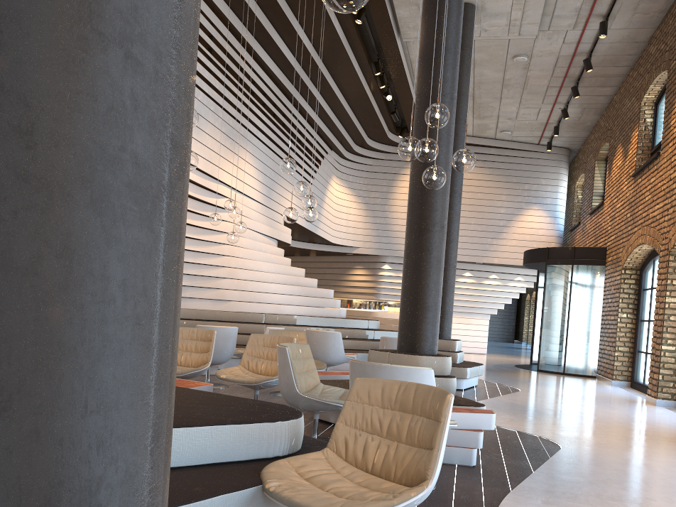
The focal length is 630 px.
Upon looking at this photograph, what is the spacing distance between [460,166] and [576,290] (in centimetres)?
1012

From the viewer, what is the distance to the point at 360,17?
10.6 m

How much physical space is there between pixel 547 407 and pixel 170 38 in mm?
8074

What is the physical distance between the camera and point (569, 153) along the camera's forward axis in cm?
1853

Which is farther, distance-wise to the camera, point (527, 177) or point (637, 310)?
point (527, 177)

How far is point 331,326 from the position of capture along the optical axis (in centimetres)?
1119

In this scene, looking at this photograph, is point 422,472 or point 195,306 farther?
point 195,306

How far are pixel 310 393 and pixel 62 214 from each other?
4.60 m

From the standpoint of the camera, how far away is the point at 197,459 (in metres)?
2.44

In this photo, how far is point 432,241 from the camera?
5674 mm

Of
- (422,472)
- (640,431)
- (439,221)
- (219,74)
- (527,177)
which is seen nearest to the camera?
(422,472)

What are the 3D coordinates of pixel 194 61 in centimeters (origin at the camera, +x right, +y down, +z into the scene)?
(-14, -18, 62)

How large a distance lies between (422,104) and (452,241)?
4464 mm

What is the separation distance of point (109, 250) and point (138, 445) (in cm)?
17

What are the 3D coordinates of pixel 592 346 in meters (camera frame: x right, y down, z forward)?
(5.40, 1.98, 13.18)

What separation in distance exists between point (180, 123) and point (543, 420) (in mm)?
6938

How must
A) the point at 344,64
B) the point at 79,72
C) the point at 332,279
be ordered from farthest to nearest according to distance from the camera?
1. the point at 332,279
2. the point at 344,64
3. the point at 79,72

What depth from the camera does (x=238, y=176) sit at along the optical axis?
34.0ft

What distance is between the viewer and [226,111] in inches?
391

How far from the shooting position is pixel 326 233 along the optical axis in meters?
16.5

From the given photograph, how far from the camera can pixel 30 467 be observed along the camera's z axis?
1.41 feet

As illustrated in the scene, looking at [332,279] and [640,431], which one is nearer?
[640,431]

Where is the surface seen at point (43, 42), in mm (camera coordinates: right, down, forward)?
(-205, -146, 453)
